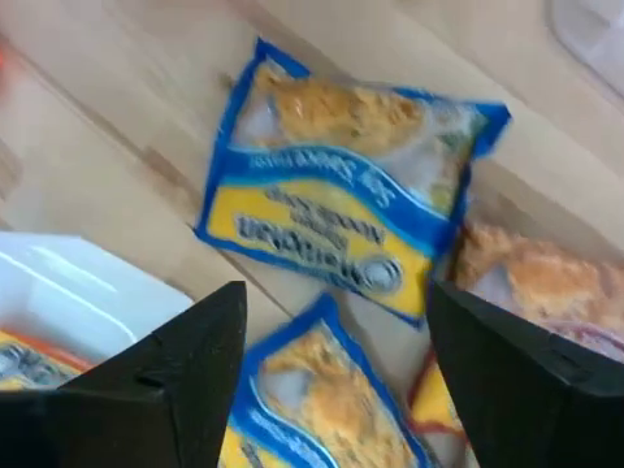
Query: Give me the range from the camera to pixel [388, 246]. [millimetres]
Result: Measured from the camera, pixel [388, 246] is 208 millimetres away.
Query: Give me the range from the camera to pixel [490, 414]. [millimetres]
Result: Measured from the camera, pixel [490, 414] is 80 millimetres away.
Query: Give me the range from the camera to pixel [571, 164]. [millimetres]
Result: Measured from the camera, pixel [571, 164] is 222 millimetres away.
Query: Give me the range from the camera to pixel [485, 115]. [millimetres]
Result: Measured from the camera, pixel [485, 115] is 204 millimetres away.
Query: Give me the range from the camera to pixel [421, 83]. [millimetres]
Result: Measured from the camera, pixel [421, 83] is 235 millimetres away.
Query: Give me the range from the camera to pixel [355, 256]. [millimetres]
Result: Measured from the camera, pixel [355, 256] is 213 millimetres away.
